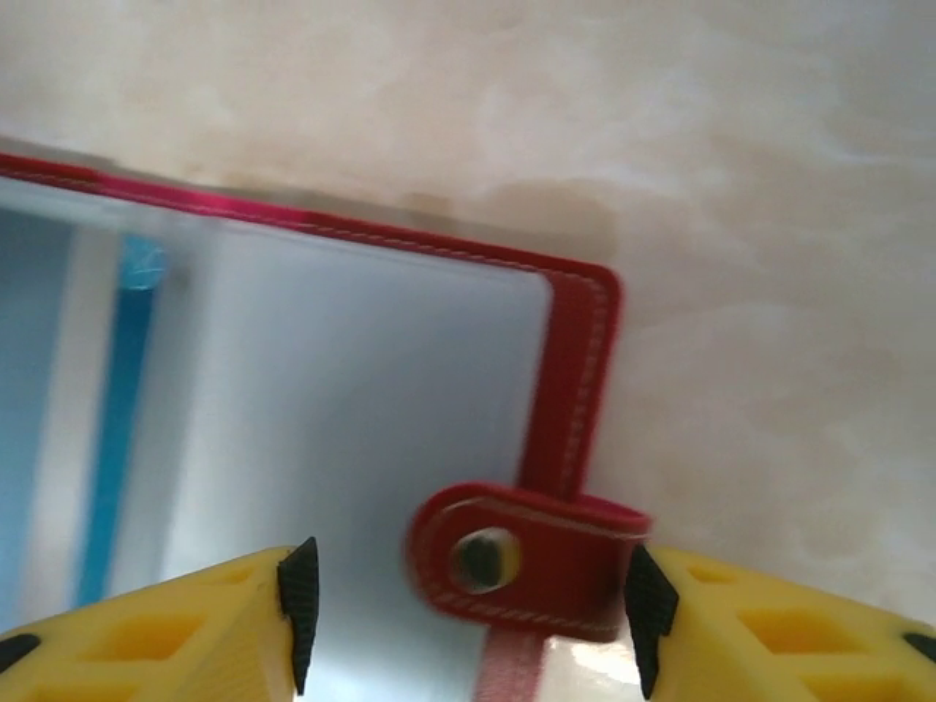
Operator: What does the arm have to do, in the gripper's frame, to bring its fingertips to the wallet in m? No need to be exact.
Robot: left by 0.04 / up by 0.03 / forward by 0.02
